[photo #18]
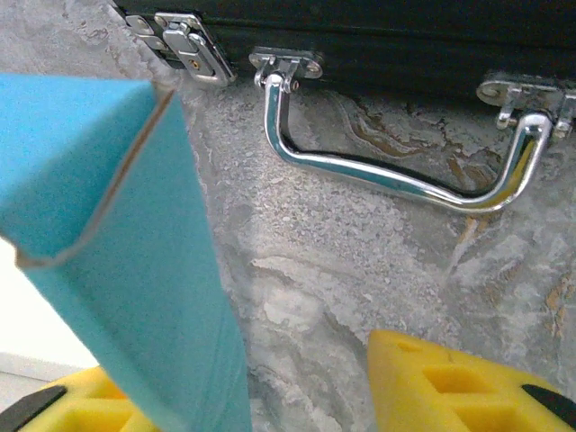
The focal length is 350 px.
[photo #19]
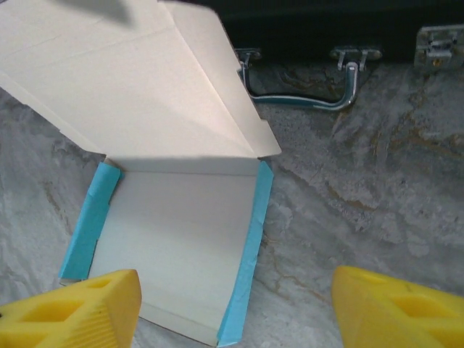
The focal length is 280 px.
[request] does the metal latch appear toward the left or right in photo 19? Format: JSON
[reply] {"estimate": "right"}
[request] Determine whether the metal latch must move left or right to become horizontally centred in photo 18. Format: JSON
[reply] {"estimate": "right"}
